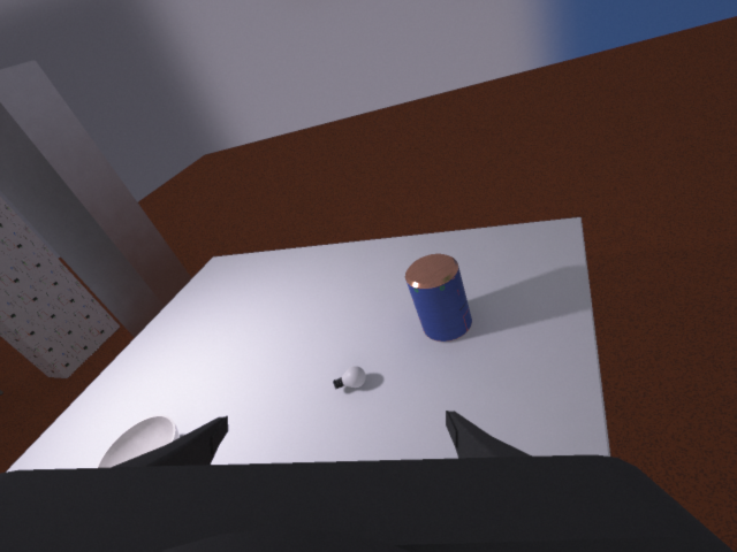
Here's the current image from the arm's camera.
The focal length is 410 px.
Distance from camera: which is greater, the spot at column 139, row 308 or the can located at column 439, row 297?

spot at column 139, row 308

Distance from camera: which is greater, the spot at column 76, row 163 or the bulb located at column 351, row 378?

spot at column 76, row 163

Distance from camera: which is greater, the spot at column 606, row 434 or the spot at column 63, row 151?

spot at column 63, row 151

